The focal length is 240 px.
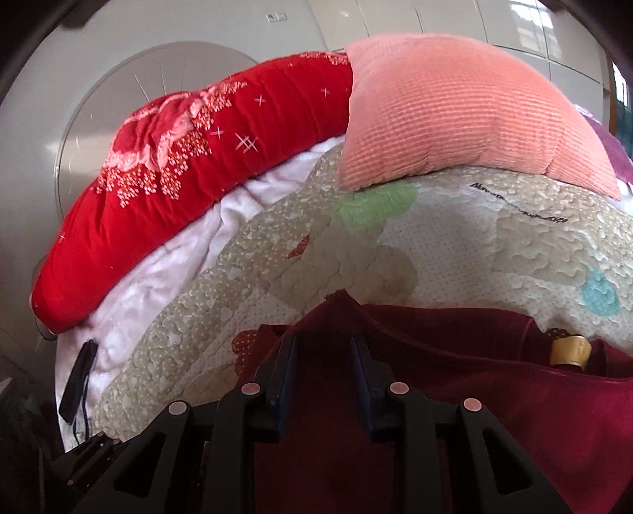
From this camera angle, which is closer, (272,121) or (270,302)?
(270,302)

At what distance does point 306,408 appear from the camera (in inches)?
5.14

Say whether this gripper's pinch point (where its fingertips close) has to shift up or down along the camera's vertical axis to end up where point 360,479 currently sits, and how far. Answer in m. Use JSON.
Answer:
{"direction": "down", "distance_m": 0.075}

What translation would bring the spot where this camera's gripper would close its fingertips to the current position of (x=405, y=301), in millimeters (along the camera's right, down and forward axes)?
(65, -22, 45)

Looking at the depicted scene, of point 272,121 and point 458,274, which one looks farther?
point 272,121

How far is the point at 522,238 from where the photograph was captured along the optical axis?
159 mm

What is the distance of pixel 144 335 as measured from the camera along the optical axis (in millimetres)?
228

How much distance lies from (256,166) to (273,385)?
369 millimetres

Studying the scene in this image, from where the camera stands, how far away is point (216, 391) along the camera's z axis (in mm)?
174

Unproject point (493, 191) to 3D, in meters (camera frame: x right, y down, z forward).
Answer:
(0.186, -0.096, 0.198)

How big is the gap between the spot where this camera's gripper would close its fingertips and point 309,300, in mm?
76

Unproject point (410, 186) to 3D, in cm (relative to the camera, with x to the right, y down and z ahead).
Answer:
(10.0, -10.4, 23.8)

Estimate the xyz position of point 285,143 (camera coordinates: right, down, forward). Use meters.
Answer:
(-0.054, -0.229, 0.359)

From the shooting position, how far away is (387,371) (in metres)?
0.09

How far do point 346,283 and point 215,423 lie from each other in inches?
6.20

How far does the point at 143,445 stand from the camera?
0.154 ft

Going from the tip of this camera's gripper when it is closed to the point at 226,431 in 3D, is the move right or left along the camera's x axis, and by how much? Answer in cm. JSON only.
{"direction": "left", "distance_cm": 2.7}

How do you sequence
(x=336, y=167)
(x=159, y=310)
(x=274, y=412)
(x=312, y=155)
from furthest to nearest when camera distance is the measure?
(x=312, y=155) > (x=336, y=167) > (x=159, y=310) > (x=274, y=412)

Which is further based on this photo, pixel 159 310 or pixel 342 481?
pixel 159 310

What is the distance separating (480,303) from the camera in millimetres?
149

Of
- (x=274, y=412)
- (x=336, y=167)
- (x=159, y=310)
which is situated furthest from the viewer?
(x=336, y=167)

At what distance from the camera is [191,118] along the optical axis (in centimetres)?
28.2

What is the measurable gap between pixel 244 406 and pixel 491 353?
141mm

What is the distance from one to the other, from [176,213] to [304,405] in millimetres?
334

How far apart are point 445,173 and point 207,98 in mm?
387

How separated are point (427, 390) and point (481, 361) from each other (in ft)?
0.12

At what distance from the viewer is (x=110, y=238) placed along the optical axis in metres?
0.26
